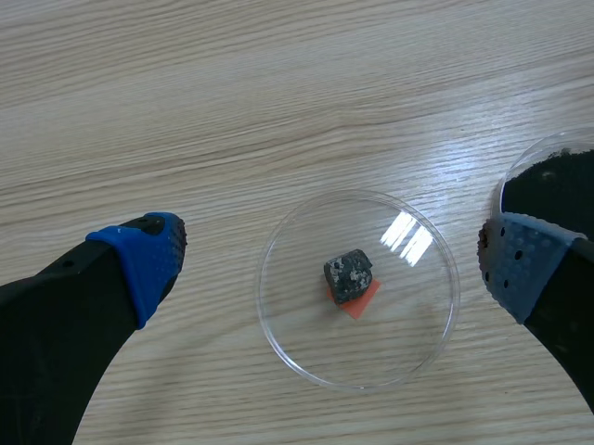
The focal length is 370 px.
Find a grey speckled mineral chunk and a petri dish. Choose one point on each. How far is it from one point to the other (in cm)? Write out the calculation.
Grey speckled mineral chunk: at (347, 273), depth ≈ 16.2 cm
Petri dish: at (369, 352), depth ≈ 16.6 cm
Difference in the image plane ≈ 3.9 cm
Depth difference = 16.6 - 16.2 = 0.4 cm
Distance = sqrt(difference in the image plane^2 + depth difference^2) = sqrt(3.9^2 + 0.4^2) = 3.9 cm
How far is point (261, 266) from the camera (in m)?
0.184
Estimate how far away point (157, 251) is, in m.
0.098
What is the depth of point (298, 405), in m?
0.163
